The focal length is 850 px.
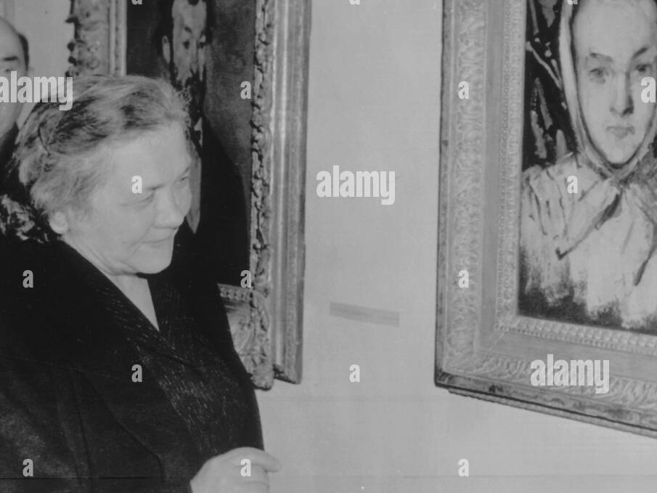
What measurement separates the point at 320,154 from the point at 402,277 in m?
0.24

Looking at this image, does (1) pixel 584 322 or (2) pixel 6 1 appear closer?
(1) pixel 584 322

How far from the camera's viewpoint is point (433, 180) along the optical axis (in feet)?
4.34

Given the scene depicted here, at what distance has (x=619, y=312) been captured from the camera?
120 centimetres

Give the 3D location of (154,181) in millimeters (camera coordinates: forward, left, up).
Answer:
(1426, 288, 109)

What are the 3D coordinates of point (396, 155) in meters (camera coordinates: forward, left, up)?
(1.34, -0.11, 0.14)

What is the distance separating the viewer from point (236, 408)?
4.80 ft

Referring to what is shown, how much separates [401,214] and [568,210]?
0.26 meters

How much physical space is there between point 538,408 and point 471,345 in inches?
5.3

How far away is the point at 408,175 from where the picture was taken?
1.34 meters

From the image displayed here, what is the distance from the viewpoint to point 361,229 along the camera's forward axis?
54.1 inches

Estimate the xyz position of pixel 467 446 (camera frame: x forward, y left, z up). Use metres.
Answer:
(1.33, -0.22, -0.31)

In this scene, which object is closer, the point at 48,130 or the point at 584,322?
the point at 584,322

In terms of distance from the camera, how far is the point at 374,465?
1.39m

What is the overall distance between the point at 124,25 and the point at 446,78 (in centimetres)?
60

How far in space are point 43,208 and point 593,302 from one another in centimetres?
90

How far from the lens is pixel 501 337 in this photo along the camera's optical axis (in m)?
1.30

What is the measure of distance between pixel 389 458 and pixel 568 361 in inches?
13.2

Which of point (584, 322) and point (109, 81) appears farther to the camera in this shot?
point (109, 81)

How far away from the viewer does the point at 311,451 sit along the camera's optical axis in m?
1.44

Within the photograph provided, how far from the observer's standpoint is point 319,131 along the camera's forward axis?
1388 millimetres
